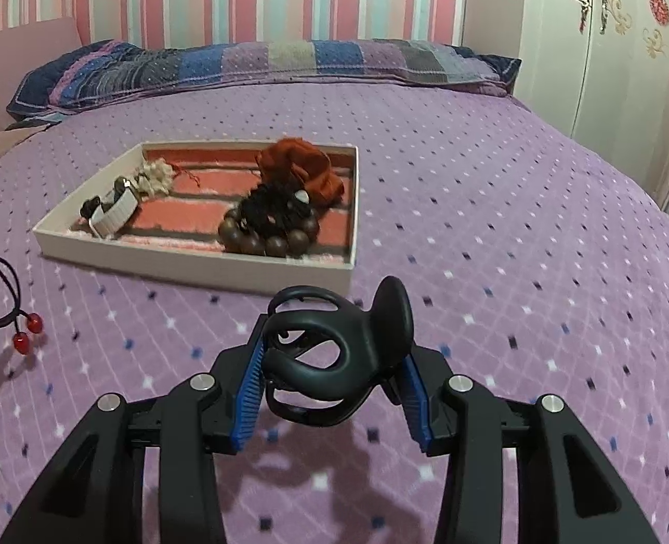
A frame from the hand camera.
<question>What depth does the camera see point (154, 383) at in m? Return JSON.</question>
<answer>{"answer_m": 0.166}</answer>
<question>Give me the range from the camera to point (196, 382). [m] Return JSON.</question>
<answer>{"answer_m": 0.075}</answer>
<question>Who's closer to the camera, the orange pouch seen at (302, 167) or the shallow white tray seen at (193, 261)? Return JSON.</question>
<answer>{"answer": "shallow white tray"}</answer>
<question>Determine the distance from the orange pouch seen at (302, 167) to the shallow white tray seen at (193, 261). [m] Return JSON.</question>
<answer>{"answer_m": 0.142}</answer>
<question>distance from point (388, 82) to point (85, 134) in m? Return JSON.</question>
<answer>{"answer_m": 0.962}</answer>
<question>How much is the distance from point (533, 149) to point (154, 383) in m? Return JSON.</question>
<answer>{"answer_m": 0.706}</answer>
